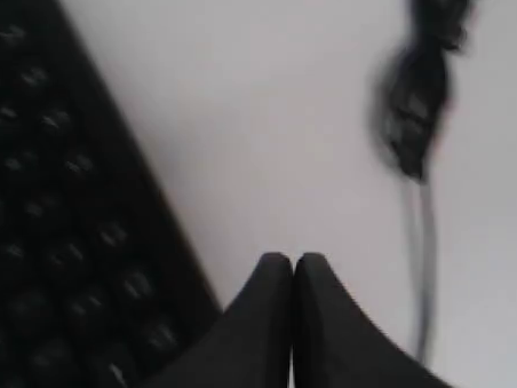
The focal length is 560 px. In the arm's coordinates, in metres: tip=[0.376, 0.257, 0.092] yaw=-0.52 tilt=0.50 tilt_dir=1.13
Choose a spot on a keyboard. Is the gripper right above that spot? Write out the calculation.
Keyboard: at (64, 291)
Going straight down, the gripper lands at: (294, 291)
Offset right in the picture ~ -0.081 m
Offset up in the picture ~ -0.001 m
Picture right, in the arm's axes = (cos(yaw), sin(yaw)) = (cos(-0.52), sin(-0.52)) = (0.868, -0.497)
Picture up, in the arm's axes = (-sin(yaw), cos(yaw)) = (0.497, 0.868)
Move = offset right * picture right + offset up * picture up = -0.081 * (0.868, -0.497) + (-0.001) * (0.497, 0.868) = (-0.071, 0.039) m
New position = tip + move = (0.376, 0.257) + (-0.071, 0.039) = (0.305, 0.296) m
Distance to move = sqrt((-0.071)**2 + 0.039**2) = 0.081 m
Lined up (within 0.02 m)? 0.081 >= 0.02, so no
